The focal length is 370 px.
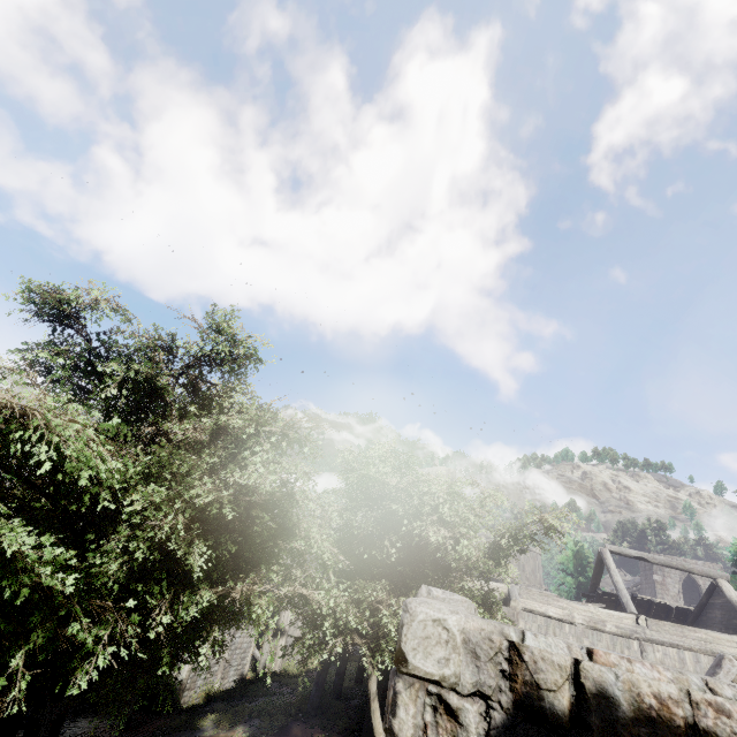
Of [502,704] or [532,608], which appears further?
[532,608]

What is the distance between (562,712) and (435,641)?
824mm

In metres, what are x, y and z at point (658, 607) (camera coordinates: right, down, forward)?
(15.94, 13.15, 20.28)

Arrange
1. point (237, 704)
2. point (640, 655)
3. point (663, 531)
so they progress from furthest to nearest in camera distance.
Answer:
point (663, 531)
point (237, 704)
point (640, 655)

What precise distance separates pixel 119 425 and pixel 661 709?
21.5ft

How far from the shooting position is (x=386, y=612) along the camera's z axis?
31.1ft

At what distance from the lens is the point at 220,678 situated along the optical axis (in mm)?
18297

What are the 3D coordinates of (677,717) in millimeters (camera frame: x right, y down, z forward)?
(1814, 2051, 2162)

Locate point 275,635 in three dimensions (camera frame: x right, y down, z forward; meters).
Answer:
(-6.25, 17.96, 24.83)

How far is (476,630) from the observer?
8.61 ft

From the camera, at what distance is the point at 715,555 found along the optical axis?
7294 centimetres

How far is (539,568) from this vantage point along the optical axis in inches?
1211

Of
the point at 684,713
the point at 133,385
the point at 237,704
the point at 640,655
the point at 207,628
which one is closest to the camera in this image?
the point at 684,713

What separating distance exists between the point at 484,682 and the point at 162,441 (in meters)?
4.97

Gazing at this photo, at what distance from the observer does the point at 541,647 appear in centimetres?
248

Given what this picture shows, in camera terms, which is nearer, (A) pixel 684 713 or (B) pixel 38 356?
(A) pixel 684 713

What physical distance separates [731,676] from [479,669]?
21.8 feet

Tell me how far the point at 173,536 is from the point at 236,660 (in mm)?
20791

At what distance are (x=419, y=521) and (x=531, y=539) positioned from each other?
3.62 m

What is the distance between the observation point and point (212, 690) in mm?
17812

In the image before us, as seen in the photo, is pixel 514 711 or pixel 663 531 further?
pixel 663 531

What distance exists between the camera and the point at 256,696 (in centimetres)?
1681

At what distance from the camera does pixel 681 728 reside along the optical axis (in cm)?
214
